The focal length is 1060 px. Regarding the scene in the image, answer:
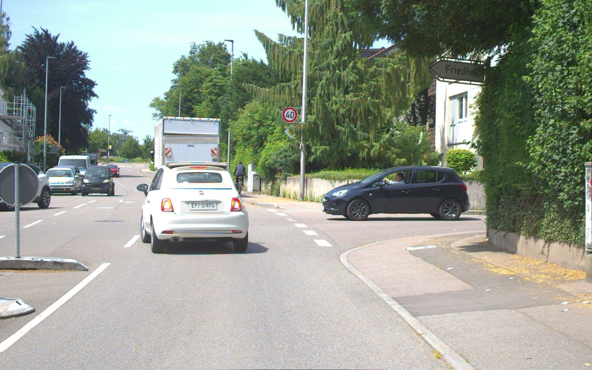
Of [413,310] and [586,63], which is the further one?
[586,63]

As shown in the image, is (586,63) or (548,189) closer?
(586,63)

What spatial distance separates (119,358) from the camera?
8231 mm

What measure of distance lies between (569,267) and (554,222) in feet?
2.48

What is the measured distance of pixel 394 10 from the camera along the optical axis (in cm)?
1473

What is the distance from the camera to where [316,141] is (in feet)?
139

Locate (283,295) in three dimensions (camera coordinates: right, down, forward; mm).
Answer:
(-125, 1313, 12184)

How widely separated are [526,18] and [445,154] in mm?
27227

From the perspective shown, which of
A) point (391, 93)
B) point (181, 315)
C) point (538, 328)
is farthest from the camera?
point (391, 93)

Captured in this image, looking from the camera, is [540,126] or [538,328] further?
[540,126]

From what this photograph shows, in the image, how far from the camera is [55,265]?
1460 cm

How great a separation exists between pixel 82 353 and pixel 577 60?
6.89 m

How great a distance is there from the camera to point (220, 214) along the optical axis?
1725 centimetres

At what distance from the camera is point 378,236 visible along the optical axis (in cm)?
2203

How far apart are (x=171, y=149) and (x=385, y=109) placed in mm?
10239

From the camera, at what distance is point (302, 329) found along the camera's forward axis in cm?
972

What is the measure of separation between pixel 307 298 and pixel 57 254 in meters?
6.68

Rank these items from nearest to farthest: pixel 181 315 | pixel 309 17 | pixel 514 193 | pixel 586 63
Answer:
pixel 181 315, pixel 586 63, pixel 514 193, pixel 309 17

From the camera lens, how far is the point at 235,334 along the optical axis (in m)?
9.36

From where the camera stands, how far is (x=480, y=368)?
7.73m

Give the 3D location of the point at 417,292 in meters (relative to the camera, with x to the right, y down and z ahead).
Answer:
(1.41, 1.27, 12.13)

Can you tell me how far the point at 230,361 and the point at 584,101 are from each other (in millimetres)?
6034

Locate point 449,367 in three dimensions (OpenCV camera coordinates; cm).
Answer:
(117, 139, 791)
